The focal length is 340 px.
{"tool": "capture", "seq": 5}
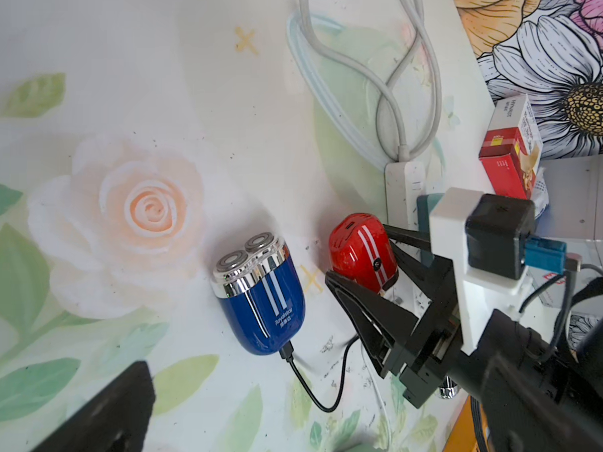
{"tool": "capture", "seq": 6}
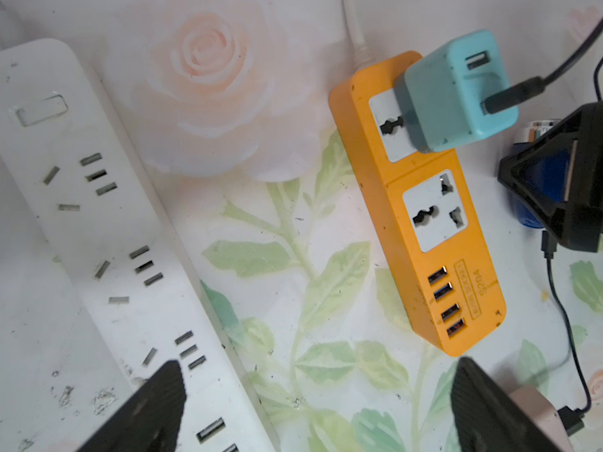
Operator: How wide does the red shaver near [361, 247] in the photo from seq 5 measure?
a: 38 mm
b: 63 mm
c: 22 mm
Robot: b: 63 mm
